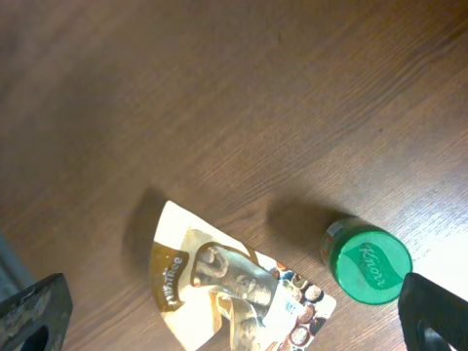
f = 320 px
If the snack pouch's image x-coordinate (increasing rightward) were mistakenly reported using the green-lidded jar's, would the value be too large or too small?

too large

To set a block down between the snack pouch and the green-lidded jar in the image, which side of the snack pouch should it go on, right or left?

right

